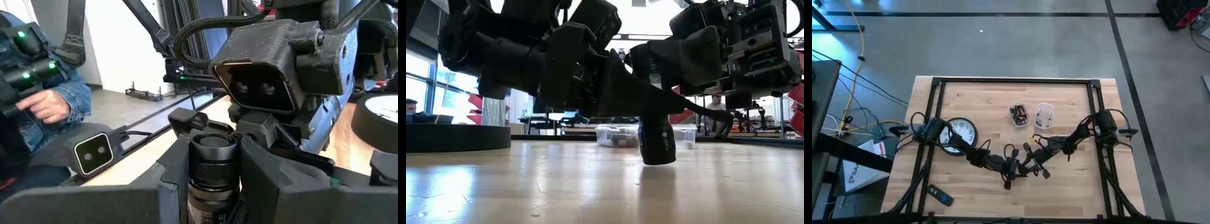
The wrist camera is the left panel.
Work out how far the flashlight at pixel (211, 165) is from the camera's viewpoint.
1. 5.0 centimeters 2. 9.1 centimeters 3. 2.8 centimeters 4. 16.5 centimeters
2.
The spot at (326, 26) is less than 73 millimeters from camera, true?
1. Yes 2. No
2.
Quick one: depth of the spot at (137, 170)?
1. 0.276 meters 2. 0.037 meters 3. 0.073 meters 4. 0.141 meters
1.
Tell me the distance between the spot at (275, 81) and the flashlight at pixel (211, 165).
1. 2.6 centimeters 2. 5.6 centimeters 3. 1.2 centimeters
2.
